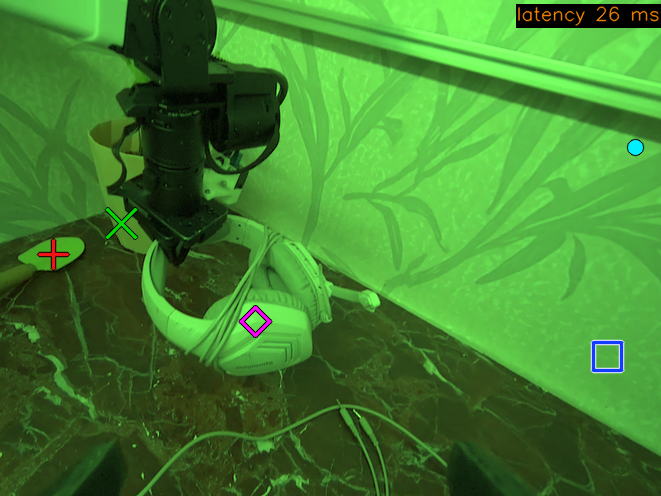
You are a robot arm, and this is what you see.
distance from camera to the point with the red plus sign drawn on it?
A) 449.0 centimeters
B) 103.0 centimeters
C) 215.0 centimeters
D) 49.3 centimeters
D
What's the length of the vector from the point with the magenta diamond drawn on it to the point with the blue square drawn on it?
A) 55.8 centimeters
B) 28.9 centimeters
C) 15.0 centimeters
A
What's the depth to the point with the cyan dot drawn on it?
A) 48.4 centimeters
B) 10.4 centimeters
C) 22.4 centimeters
A
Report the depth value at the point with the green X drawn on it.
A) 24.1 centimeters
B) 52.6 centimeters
B
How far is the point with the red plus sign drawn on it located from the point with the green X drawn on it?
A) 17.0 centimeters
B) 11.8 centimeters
B
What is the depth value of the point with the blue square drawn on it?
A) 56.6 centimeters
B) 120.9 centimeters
A
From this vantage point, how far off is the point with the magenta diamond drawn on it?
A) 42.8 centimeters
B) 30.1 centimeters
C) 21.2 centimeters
B
